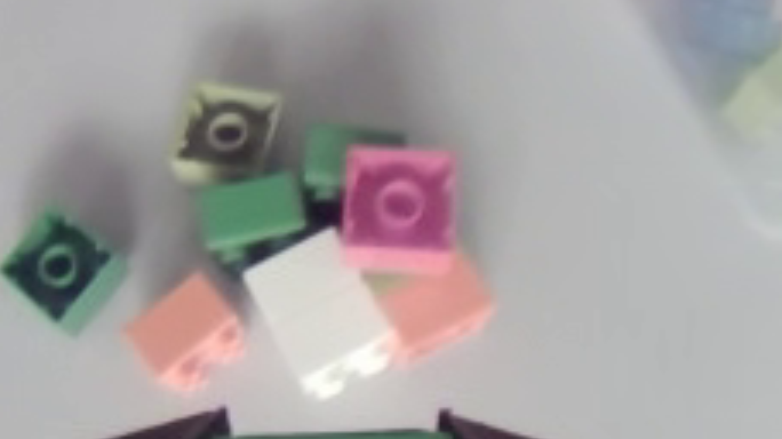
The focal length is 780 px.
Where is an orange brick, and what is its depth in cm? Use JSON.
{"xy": [186, 334], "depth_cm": 22.9}
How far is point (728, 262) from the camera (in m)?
0.269
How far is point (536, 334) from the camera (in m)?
0.260
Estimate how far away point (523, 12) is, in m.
0.306
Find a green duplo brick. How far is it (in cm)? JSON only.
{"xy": [324, 152], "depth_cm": 24.9}
